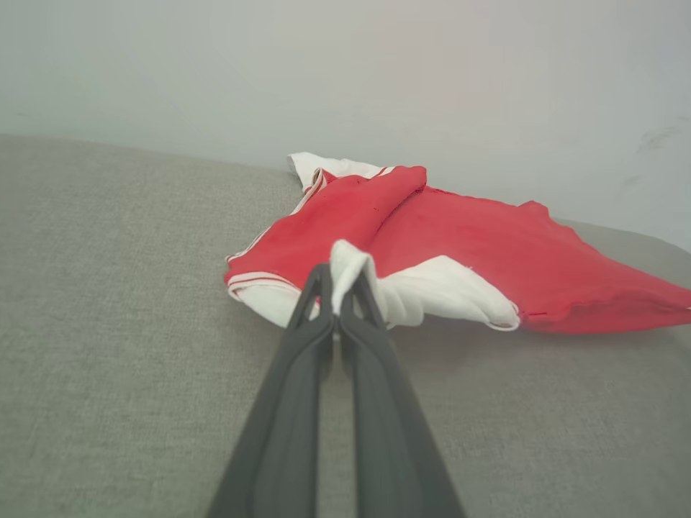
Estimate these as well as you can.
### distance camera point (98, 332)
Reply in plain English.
Estimated at 20.7 cm.

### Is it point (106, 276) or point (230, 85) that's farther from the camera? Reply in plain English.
Point (230, 85) is further.

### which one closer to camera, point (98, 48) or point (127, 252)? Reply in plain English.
Point (127, 252), it seems.

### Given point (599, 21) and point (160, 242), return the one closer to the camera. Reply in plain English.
Point (160, 242), I think.

